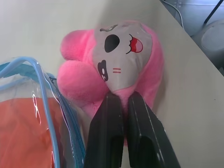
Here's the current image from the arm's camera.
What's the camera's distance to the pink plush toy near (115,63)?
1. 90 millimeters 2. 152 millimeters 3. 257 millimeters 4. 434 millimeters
1
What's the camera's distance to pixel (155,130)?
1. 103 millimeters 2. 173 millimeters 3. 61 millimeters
3
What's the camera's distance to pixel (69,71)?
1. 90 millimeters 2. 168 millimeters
1
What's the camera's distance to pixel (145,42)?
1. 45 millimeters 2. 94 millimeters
2
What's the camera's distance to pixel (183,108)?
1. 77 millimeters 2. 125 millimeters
2
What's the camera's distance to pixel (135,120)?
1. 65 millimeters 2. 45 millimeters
1
